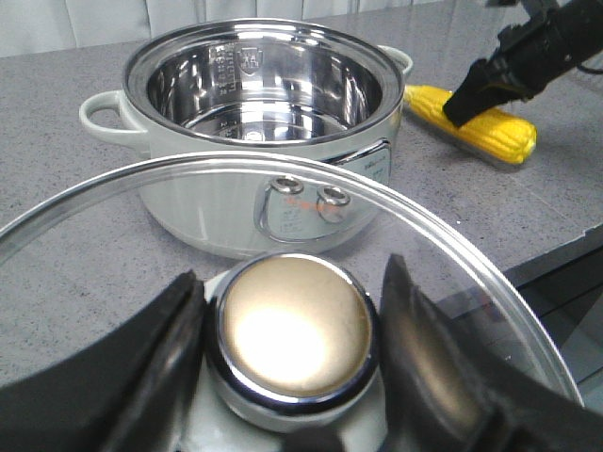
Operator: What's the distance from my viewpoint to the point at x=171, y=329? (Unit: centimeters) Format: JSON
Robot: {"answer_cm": 9.0}
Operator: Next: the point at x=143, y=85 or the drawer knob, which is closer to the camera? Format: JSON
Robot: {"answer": null}
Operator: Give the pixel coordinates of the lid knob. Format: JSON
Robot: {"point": [294, 325]}
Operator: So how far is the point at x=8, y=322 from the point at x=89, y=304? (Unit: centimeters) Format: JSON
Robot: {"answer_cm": 5.6}
